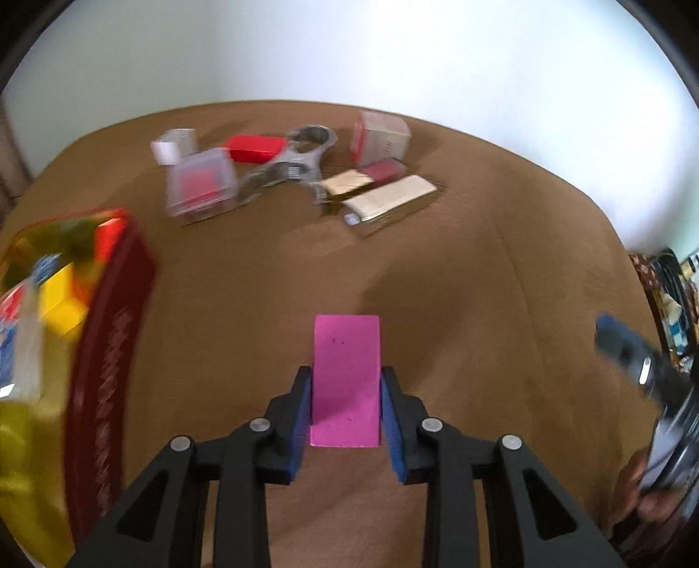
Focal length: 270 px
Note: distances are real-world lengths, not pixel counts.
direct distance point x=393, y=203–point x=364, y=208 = 2.6 cm
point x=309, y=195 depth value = 22.4 cm
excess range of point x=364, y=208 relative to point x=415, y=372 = 2.8 cm
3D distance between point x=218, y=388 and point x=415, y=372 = 12.2 cm
